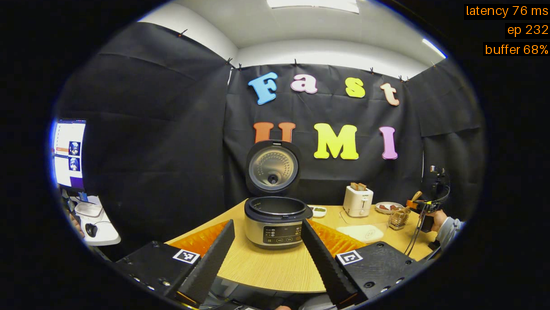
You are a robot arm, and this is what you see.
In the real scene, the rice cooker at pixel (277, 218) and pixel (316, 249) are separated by 311 mm, point to point.
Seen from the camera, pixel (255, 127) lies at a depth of 1063 mm.
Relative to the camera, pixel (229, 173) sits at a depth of 1075 mm.
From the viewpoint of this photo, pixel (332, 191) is 945 mm away.
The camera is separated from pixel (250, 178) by 561 mm.
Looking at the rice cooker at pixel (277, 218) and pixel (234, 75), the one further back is pixel (234, 75).
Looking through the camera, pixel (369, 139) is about 917 mm away.
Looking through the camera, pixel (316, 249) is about 92 mm away.
